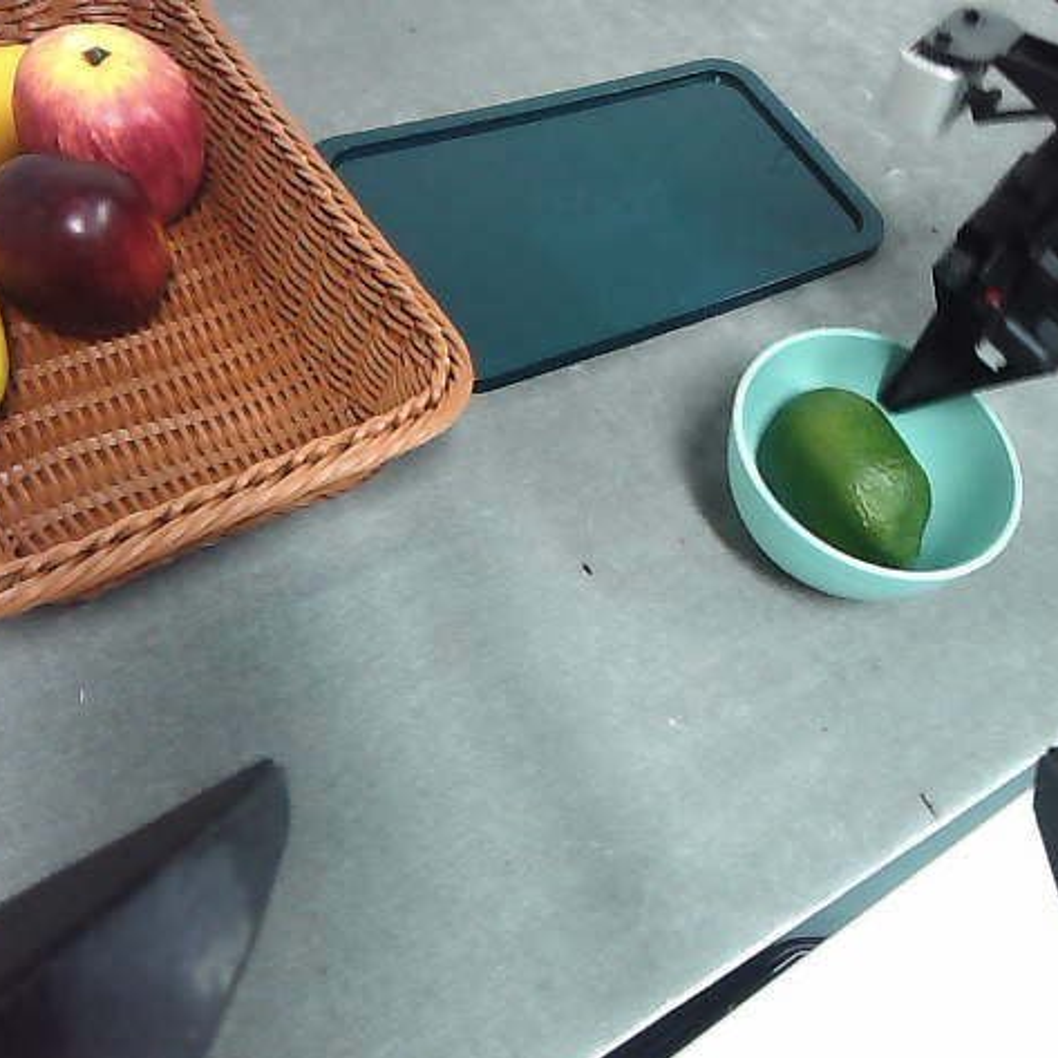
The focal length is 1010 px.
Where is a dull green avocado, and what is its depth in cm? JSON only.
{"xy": [846, 475], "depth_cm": 40.2}
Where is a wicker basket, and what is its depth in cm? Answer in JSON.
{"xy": [269, 381], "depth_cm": 41.3}
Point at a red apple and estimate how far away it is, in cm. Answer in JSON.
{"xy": [108, 115], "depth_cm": 38.7}
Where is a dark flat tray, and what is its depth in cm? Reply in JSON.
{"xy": [607, 213], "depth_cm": 51.7}
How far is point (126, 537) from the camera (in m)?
0.312
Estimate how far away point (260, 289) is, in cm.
43.5
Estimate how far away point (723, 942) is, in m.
0.342
